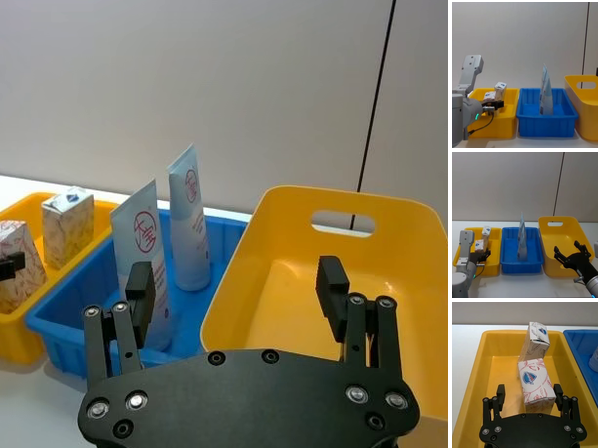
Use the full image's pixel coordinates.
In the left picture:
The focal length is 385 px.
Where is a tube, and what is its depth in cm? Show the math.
Pixel: (189, 232)
Edges: (170, 220), (205, 217)
Size in the image = sqrt((205 - 170)^2 + (220 - 217)^2) = 35 px
Actual size: about 3.9 cm
Depth = focal length * actual size / size in the image = 385 * 3.9 / 35 = 42.9 cm
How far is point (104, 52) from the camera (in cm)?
55.2
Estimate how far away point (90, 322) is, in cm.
14.9
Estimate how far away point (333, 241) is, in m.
0.454
